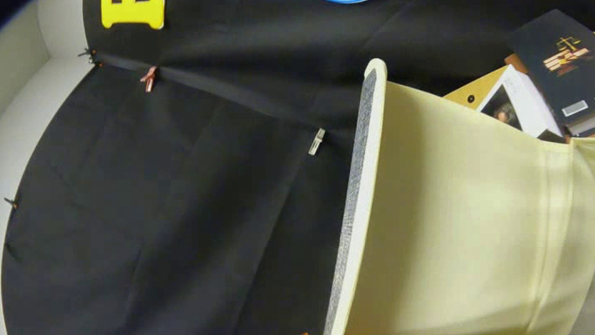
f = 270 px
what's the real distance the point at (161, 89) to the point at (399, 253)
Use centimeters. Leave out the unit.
102.4
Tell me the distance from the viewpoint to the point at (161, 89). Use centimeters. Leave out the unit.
89.5
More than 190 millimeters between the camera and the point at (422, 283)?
no
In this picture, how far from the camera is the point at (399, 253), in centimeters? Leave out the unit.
13.5
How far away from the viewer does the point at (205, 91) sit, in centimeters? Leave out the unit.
92.0
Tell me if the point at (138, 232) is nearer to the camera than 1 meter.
yes
